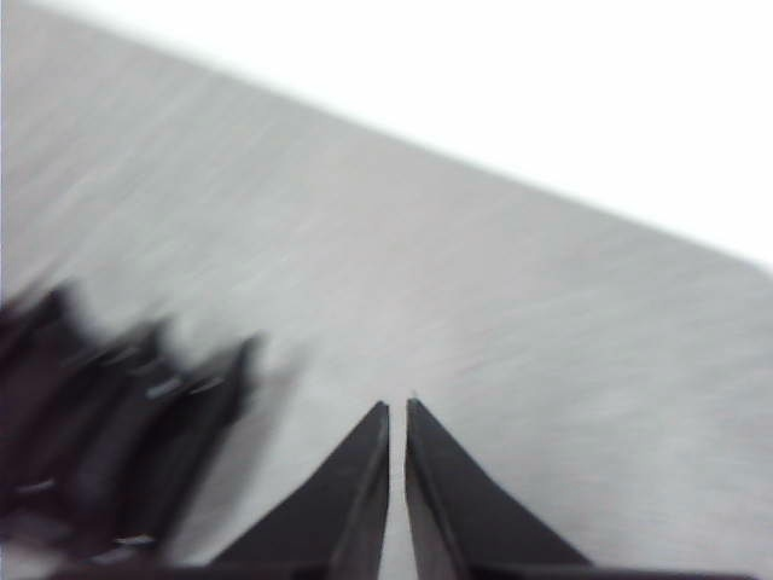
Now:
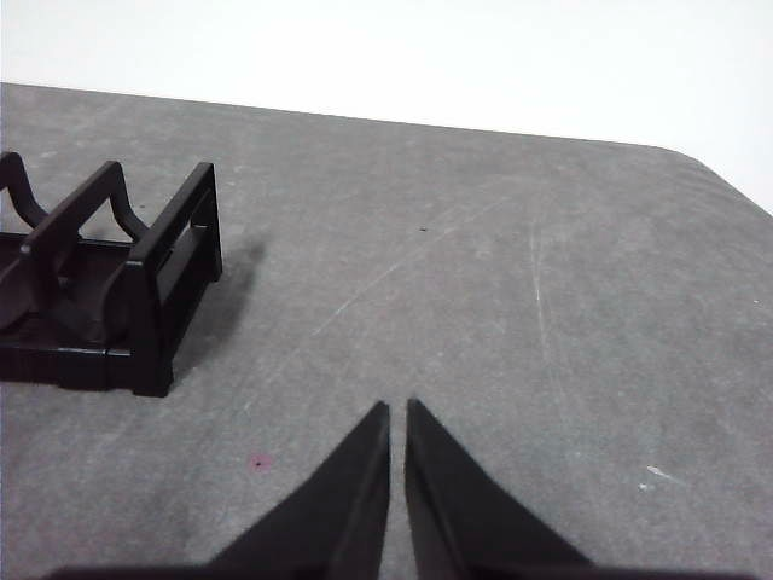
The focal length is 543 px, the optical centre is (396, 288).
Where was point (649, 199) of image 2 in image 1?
[712, 359]
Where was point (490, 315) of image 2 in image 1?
hidden
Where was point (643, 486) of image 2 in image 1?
out of view
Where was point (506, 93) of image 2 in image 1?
[601, 175]
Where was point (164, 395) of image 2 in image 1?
out of view
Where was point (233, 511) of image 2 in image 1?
out of view
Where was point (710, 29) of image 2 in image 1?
out of view
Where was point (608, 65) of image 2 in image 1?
[724, 177]
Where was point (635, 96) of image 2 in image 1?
[743, 214]
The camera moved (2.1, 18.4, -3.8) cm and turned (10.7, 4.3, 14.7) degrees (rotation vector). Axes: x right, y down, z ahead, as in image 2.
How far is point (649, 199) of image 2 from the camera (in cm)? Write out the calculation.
Match in image 1: (712, 359)
Lens distortion: small
With the camera's turn undone = (712, 359) rotated by (-10.7, -4.3, -14.7) degrees = (688, 382)
Parallax in y = 382 - 199 = 183 px
Pixels from centre = 382 - 288 = 94 px
Depth = (focal length · move down - pixels from centre · move ahead) / parallax = (543 · 18.4 - 94 · (-3.8)) / 183 = (9991.2 - (-357.2)) / 183 = 10348.4 / 183 = 56.5 cm
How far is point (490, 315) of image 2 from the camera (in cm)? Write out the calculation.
Match in image 1: hidden, so can't triangulate
Depth by eye ≈ 36.4 cm
